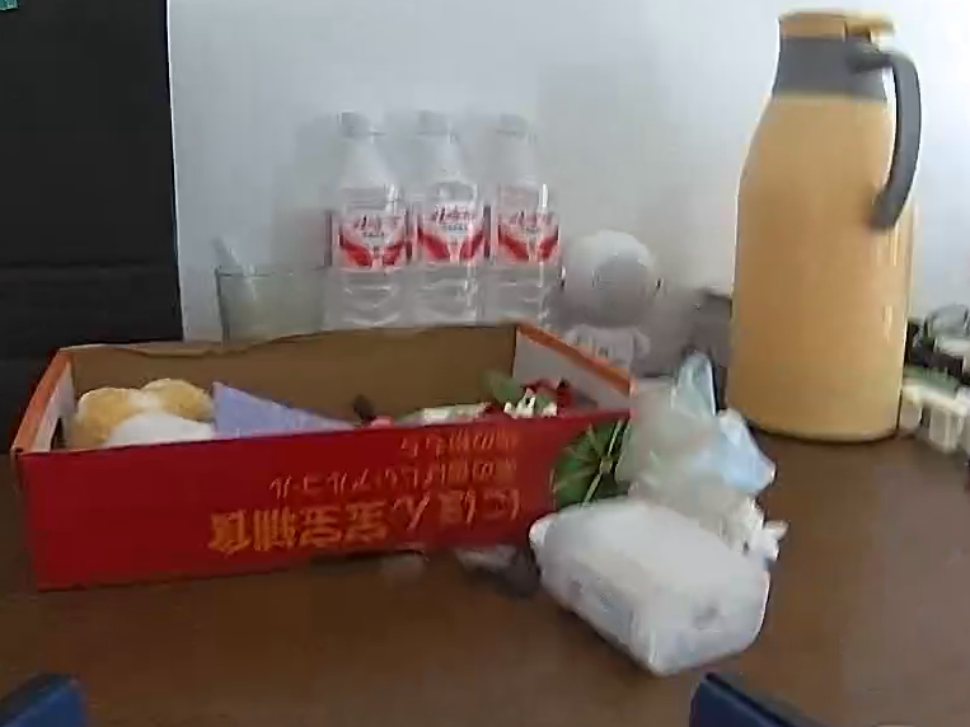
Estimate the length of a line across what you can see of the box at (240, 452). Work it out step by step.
Real size ≈ 28.1 cm
Opposite edges: (15, 471), (599, 424)
Apparent size = √((599 − 15)² + (471 − 424)²) = 586 px
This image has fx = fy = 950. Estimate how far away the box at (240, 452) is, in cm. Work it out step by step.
Depth = focal length × real size ÷ apparent size = 950 × 28.1 ÷ 586 = 45.6 cm
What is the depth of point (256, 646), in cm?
39.0
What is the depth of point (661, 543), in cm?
38.9
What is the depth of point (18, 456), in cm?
40.7
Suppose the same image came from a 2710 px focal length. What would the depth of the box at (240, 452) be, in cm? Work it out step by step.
Depth = focal length × real size ÷ apparent size = 2710 × 28.1 ÷ 586 = 130.0 cm
